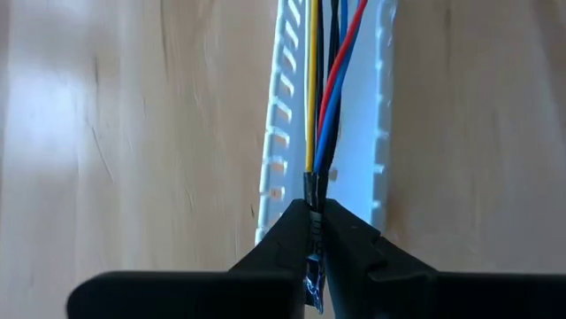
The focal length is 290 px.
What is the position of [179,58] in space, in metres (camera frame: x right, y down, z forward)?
(-0.073, -0.073, 0.199)

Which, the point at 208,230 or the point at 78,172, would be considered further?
the point at 78,172

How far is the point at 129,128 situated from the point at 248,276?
0.682ft

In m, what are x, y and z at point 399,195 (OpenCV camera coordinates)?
(0.060, 0.017, 0.151)

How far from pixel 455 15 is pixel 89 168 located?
0.260 m

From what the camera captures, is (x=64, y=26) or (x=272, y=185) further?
(x=64, y=26)

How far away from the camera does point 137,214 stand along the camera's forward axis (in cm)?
19.9

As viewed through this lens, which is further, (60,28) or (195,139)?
(60,28)

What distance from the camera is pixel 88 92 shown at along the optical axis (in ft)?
0.727

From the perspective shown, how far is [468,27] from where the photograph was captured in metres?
0.148

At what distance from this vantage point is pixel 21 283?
0.744 feet

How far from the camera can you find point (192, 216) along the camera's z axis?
0.611 ft

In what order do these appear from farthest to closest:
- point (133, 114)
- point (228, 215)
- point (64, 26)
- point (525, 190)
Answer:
point (64, 26)
point (133, 114)
point (228, 215)
point (525, 190)

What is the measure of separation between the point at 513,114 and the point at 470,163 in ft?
0.100

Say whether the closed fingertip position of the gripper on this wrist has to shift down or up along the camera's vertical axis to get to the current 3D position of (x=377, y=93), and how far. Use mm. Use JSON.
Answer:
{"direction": "up", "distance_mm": 57}

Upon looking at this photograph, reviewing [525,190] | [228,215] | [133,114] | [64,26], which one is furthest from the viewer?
[64,26]

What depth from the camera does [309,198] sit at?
9.9 cm

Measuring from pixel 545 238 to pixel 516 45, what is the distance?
0.094 m

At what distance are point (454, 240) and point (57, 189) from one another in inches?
10.88

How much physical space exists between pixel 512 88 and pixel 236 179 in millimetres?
155

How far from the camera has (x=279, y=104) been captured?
17.2cm

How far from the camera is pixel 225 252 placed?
0.178 metres

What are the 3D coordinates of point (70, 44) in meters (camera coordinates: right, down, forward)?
(-0.176, -0.096, 0.232)

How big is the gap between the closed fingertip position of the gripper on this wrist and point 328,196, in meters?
0.053

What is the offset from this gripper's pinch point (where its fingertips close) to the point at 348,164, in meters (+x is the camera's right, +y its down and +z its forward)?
(0.025, -0.018, 0.050)

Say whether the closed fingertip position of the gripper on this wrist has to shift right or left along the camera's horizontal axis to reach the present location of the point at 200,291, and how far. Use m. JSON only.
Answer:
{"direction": "left", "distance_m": 0.020}

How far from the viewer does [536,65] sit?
138 millimetres
